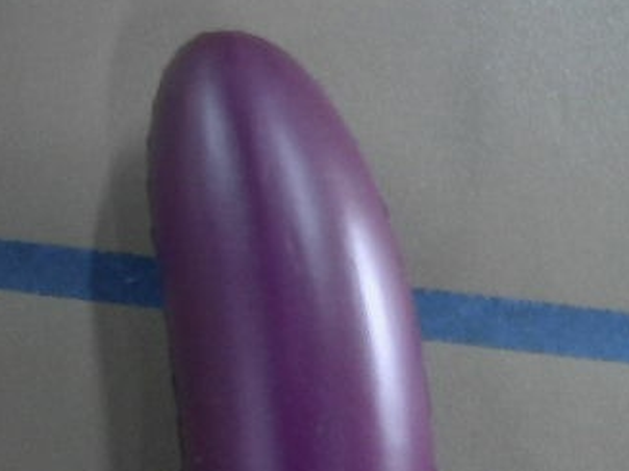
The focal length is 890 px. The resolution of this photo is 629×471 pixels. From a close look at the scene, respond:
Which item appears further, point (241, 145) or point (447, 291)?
point (447, 291)

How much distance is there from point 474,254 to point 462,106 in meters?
0.030

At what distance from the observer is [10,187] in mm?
174

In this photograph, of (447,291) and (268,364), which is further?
(447,291)

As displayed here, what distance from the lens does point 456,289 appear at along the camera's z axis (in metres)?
0.183

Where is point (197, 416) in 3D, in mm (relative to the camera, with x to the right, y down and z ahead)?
(-19, 30, 145)

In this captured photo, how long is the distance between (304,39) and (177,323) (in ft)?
0.225

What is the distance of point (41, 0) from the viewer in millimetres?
179

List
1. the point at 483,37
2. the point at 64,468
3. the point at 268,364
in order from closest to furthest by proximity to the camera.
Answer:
the point at 268,364 → the point at 64,468 → the point at 483,37

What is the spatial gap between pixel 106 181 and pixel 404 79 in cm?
6.4

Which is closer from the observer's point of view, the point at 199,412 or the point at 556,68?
the point at 199,412

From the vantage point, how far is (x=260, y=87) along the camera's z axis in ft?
0.495

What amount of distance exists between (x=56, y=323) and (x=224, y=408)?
4.9 centimetres

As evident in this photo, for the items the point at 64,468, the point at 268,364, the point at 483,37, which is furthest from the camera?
the point at 483,37

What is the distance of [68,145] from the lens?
6.94 inches

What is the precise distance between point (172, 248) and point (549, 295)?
0.261 feet

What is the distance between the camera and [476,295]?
183mm

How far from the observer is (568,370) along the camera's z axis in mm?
183

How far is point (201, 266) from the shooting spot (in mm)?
145

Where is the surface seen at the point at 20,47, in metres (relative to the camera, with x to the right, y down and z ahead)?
(-0.059, -0.038, 0.178)

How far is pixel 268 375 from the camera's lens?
138 millimetres

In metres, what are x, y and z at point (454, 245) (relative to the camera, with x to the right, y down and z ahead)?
(0.028, 0.002, 0.184)

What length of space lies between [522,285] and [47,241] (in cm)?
9.5
